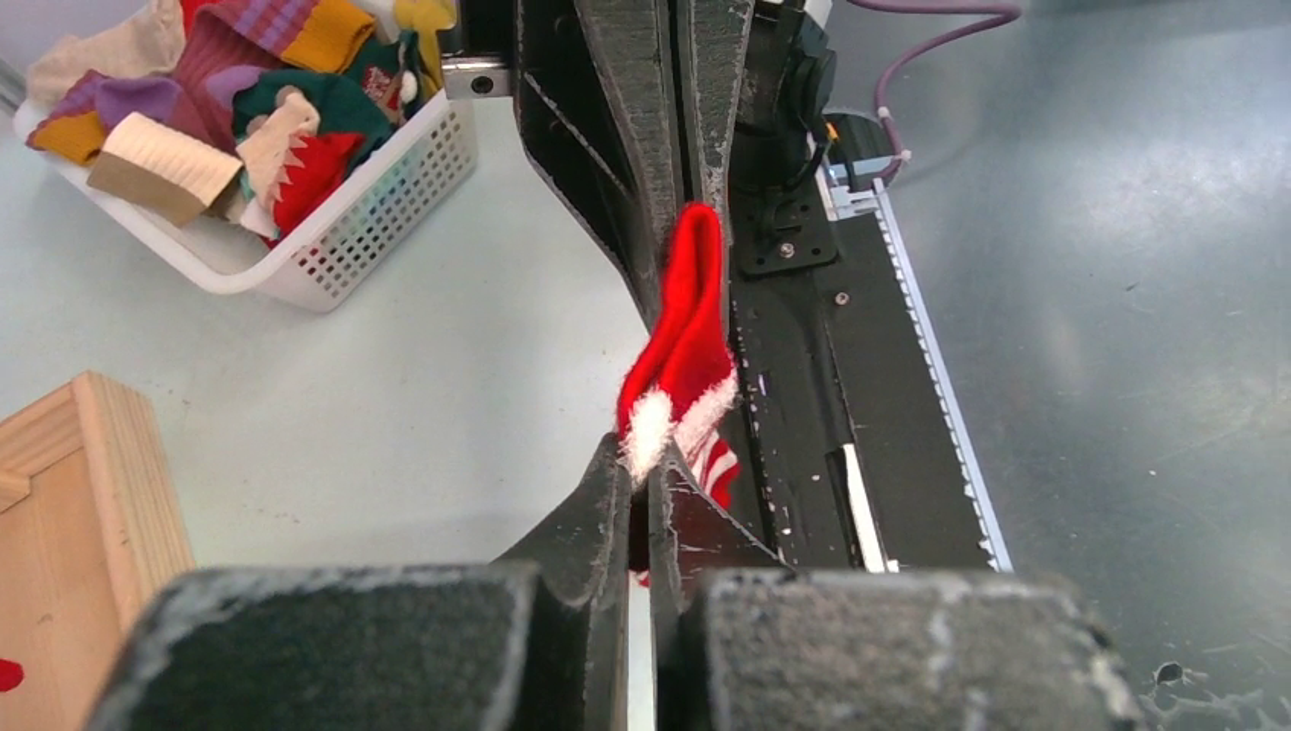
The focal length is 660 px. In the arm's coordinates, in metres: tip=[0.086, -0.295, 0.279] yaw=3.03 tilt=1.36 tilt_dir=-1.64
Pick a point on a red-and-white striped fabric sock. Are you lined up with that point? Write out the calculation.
Red-and-white striped fabric sock: pixel (679, 384)
Where the gripper would land if lowered straight down: (642, 445)
Offset right in the picture ≈ 0.012 m
Offset up in the picture ≈ 0.004 m
Picture right, in the arm's axes = (cos(yaw), sin(yaw)) = (cos(3.03), sin(3.03)) = (-0.994, 0.111)
Picture up, in the arm's axes = (-sin(yaw), cos(yaw)) = (-0.111, -0.994)
Move = offset right × picture right + offset up × picture up = 0.012 × (-0.994, 0.111) + 0.004 × (-0.111, -0.994) = (-0.012, -0.003) m
New position = tip + move = (0.086, -0.295) + (-0.012, -0.003) = (0.074, -0.298) m
Distance to move = √((-0.012)² + (-0.003)²) = 0.012 m
Lined up (within 0.02 m)? 0.012 < 0.02, so yes
